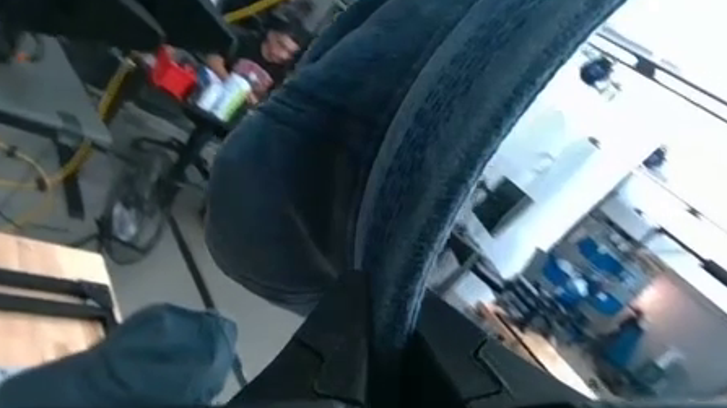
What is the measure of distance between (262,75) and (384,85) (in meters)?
3.368

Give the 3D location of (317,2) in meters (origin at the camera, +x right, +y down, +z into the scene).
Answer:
(-0.348, -1.517, 3.935)

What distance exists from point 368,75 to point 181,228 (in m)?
3.246

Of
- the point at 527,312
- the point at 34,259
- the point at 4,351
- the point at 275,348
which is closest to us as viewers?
the point at 4,351

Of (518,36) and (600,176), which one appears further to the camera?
(600,176)

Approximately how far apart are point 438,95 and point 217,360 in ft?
1.728

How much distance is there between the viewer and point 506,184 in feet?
12.226

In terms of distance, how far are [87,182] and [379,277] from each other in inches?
118.61

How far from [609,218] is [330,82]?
506.3 cm

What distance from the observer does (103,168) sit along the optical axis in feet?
9.509

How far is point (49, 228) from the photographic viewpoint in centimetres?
234.4

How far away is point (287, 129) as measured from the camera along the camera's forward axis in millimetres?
130

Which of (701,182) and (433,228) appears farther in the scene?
(701,182)

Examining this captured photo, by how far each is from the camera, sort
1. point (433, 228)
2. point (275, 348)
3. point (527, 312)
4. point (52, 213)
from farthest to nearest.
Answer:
point (527, 312) → point (275, 348) → point (52, 213) → point (433, 228)

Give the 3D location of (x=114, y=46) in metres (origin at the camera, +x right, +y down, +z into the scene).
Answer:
(-0.120, -0.076, 0.246)

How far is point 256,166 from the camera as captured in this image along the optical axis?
13.4 cm

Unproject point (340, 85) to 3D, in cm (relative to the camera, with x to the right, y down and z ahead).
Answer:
(-0.6, -2.8, 12.4)

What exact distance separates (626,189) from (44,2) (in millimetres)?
5139

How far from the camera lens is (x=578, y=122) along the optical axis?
530.8 centimetres

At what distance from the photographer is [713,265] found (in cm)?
334.2

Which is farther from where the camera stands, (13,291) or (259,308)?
(259,308)

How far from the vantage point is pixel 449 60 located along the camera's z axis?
0.307 ft

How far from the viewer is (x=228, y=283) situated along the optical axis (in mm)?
3065
